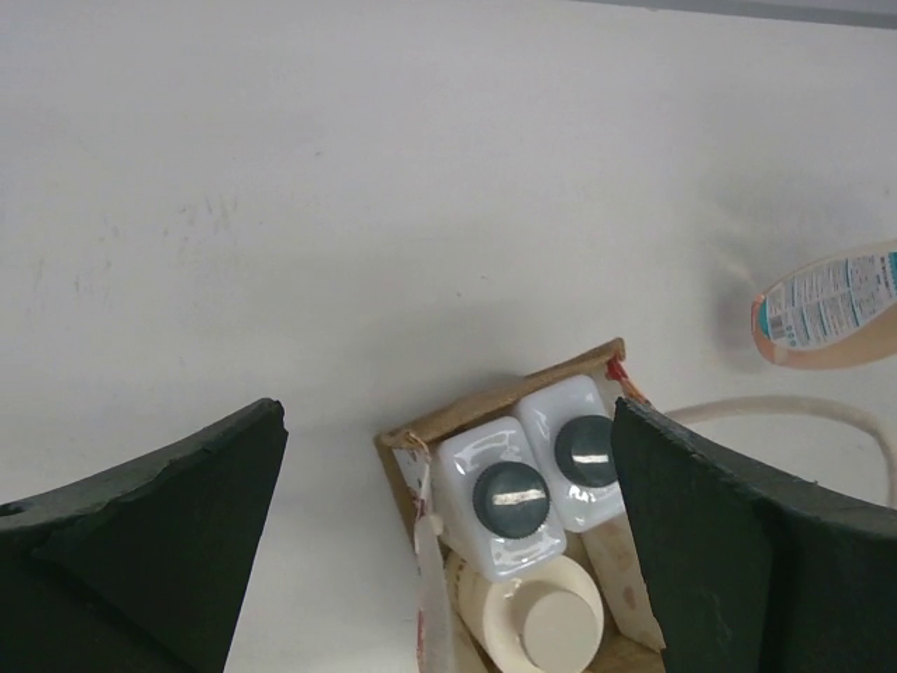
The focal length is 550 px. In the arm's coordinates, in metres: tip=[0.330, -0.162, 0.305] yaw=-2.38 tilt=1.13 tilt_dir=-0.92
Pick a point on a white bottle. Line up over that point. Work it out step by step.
White bottle: pixel (565, 424)
Spot straight below the gripper: (372, 454)
Error right in the image: about 0.086 m
Error up in the image: about 0.009 m
Image right, in the arm's axes = (cos(yaw), sin(yaw)) = (cos(-2.38), sin(-2.38)) = (-0.724, -0.690)
Image up, in the arm's axes = (-sin(yaw), cos(yaw)) = (0.690, -0.724)
Move = error right * image right + error up * image up = 0.086 * (-0.724, -0.690) + 0.009 * (0.690, -0.724) = (-0.056, -0.066) m
Goal = tip + move = (0.330, -0.162) + (-0.056, -0.066) = (0.274, -0.228) m
Distance to move = sqrt((-0.056)^2 + (-0.066)^2) = 0.087 m
Already lined up (within 0.02 m)? 0.087 >= 0.02, so no
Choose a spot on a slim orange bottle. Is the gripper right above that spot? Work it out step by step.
Slim orange bottle: pixel (827, 316)
Spot straight below the gripper: (372, 454)
Error right in the image: about 0.312 m
Error up in the image: about 0.096 m
Image right, in the arm's axes = (cos(yaw), sin(yaw)) = (cos(-2.38), sin(-2.38)) = (-0.724, -0.690)
Image up, in the arm's axes = (-sin(yaw), cos(yaw)) = (0.690, -0.724)
Move = error right * image right + error up * image up = 0.312 * (-0.724, -0.690) + 0.096 * (0.690, -0.724) = (-0.160, -0.285) m
Goal = tip + move = (0.330, -0.162) + (-0.160, -0.285) = (0.170, -0.447) m
Distance to move = sqrt((-0.160)^2 + (-0.285)^2) = 0.327 m
Lined up (within 0.02 m)? 0.327 >= 0.02, so no
